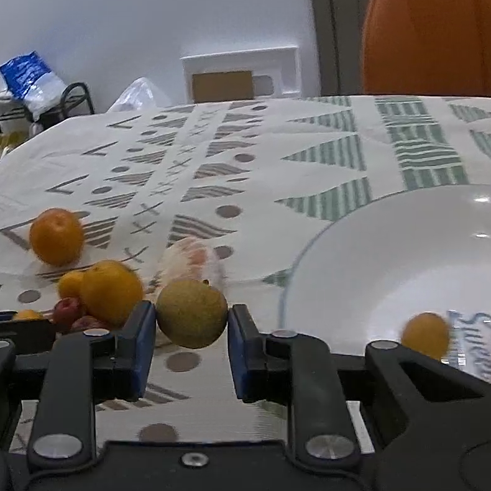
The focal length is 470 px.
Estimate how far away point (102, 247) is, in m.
0.344
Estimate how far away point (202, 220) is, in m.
0.343
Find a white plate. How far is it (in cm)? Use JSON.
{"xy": [467, 250], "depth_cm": 24.1}
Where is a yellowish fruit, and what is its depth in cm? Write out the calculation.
Location: (111, 289)
Edges: (91, 315), (127, 267)
Apparent size = √((127 − 91)² + (315 − 267)²) = 60 px
Physical size ≈ 3.5 cm
Depth = focal length × physical size / apparent size = 470 × 3.5 / 60 = 27.4 cm
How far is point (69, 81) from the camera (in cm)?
200.6
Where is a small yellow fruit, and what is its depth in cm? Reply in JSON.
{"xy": [425, 334], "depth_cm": 18.5}
